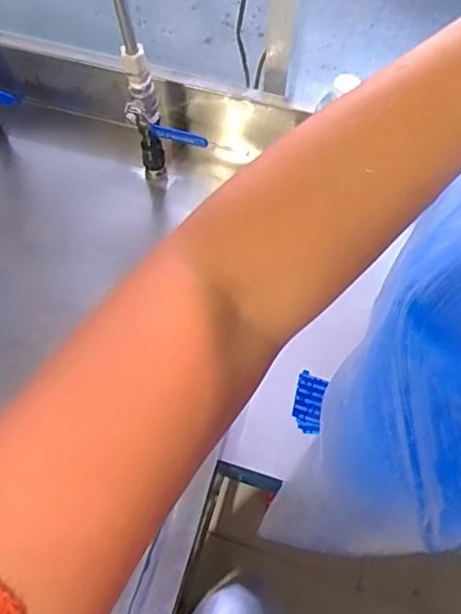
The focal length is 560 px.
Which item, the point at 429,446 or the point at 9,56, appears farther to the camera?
the point at 9,56

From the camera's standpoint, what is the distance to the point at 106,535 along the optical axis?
19.2cm

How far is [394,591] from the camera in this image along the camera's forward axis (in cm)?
137.7

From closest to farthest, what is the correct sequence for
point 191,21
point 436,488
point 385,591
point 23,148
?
point 436,488 < point 191,21 < point 23,148 < point 385,591

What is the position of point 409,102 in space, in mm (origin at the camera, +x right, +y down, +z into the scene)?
(76, -87, 223)

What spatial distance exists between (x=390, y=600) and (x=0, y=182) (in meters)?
1.250

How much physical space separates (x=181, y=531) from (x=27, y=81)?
63.5 cm

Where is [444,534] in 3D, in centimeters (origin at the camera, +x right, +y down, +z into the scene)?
(17.6, 18.4, 47.7)

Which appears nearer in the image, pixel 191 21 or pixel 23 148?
pixel 191 21

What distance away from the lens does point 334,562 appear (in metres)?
1.368

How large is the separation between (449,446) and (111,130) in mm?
752

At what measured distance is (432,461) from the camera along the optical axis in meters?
0.377

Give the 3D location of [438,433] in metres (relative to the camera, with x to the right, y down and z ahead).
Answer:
(0.127, 0.075, 0.346)

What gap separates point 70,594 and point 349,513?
388mm

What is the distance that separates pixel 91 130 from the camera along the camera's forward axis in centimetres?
88.8

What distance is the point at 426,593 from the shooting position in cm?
137.0

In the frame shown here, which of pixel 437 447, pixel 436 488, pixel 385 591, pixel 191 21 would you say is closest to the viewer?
pixel 437 447

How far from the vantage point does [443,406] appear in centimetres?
31.7

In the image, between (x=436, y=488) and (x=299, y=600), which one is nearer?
(x=436, y=488)

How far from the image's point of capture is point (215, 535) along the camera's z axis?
4.596 feet

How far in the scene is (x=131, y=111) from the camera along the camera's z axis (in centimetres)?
61.0

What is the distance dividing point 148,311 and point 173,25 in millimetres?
628

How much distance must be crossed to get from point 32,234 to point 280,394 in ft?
1.691
